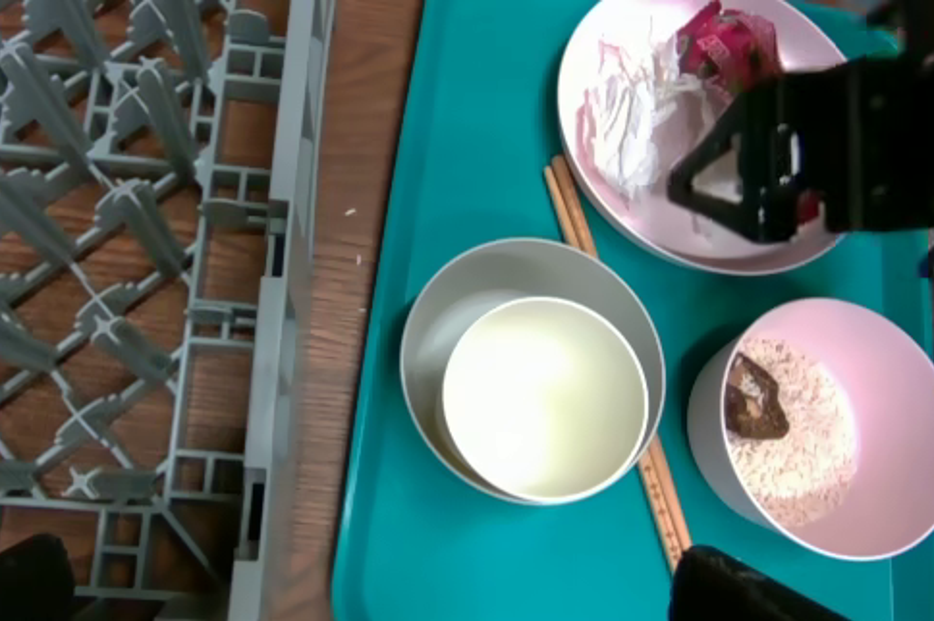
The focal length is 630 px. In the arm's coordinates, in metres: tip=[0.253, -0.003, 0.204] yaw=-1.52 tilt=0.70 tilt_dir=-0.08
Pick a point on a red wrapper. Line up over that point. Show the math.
Red wrapper: pixel (720, 41)
Going straight down, the gripper lands at: (324, 522)
Error right in the picture: about 0.210 m
Error up in the picture: about 0.258 m
Picture right, in the arm's axes = (cos(yaw), sin(yaw)) = (cos(-1.52), sin(-1.52)) = (0.051, -0.999)
Picture up, in the arm's axes = (-sin(yaw), cos(yaw)) = (0.999, 0.051)
Move = error right * picture right + error up * picture up = 0.210 * (0.051, -0.999) + 0.258 * (0.999, 0.051) = (0.268, -0.197) m
New position = tip + move = (0.253, -0.003) + (0.268, -0.197) = (0.521, -0.200) m
Length of the move = sqrt(0.268^2 + (-0.197)^2) = 0.333 m
Lined up before moving (within 0.02 m)? 0.333 >= 0.02, so no
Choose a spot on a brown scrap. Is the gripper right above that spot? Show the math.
Brown scrap: pixel (759, 396)
Going straight down, the gripper lands at: (324, 522)
Error right in the picture: about 0.213 m
Error up in the picture: about 0.061 m
Picture right, in the arm's axes = (cos(yaw), sin(yaw)) = (cos(-1.52), sin(-1.52)) = (0.051, -0.999)
Picture up, in the arm's axes = (-sin(yaw), cos(yaw)) = (0.999, 0.051)
Move = error right * picture right + error up * picture up = 0.213 * (0.051, -0.999) + 0.061 * (0.999, 0.051) = (0.072, -0.210) m
New position = tip + move = (0.253, -0.003) + (0.072, -0.210) = (0.325, -0.213) m
Length of the move = sqrt(0.072^2 + (-0.210)^2) = 0.222 m
Lined up (within 0.02 m)? 0.222 >= 0.02, so no
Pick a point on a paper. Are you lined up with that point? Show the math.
Paper: pixel (635, 116)
Going straight down, the gripper lands at: (324, 522)
Error right in the picture: about 0.171 m
Error up in the picture: about 0.223 m
Picture right, in the arm's axes = (cos(yaw), sin(yaw)) = (cos(-1.52), sin(-1.52)) = (0.051, -0.999)
Picture up, in the arm's axes = (-sin(yaw), cos(yaw)) = (0.999, 0.051)
Move = error right * picture right + error up * picture up = 0.171 * (0.051, -0.999) + 0.223 * (0.999, 0.051) = (0.231, -0.159) m
New position = tip + move = (0.253, -0.003) + (0.231, -0.159) = (0.484, -0.162) m
Length of the move = sqrt(0.231^2 + (-0.159)^2) = 0.280 m
Lined up (within 0.02 m)? 0.280 >= 0.02, so no
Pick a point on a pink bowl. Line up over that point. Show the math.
Pink bowl: pixel (813, 425)
Going straight down, the gripper lands at: (324, 522)
Error right in the picture: about 0.252 m
Error up in the picture: about 0.048 m
Picture right, in the arm's axes = (cos(yaw), sin(yaw)) = (cos(-1.52), sin(-1.52)) = (0.051, -0.999)
Picture up, in the arm's axes = (-sin(yaw), cos(yaw)) = (0.999, 0.051)
Move = error right * picture right + error up * picture up = 0.252 * (0.051, -0.999) + 0.048 * (0.999, 0.051) = (0.061, -0.249) m
New position = tip + move = (0.253, -0.003) + (0.061, -0.249) = (0.314, -0.252) m
Length of the move = sqrt(0.061^2 + (-0.249)^2) = 0.256 m
Lined up before moving (within 0.02 m)? 0.256 >= 0.02, so no
